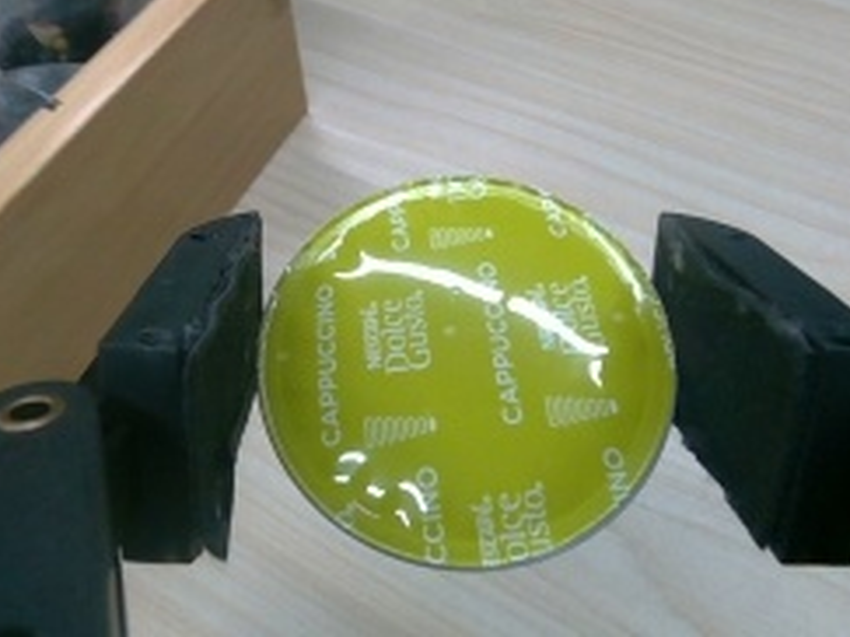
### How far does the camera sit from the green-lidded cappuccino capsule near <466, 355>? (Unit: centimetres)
Looks like 8.1 centimetres.

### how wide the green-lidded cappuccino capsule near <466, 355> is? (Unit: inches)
Close to 1.7 inches.

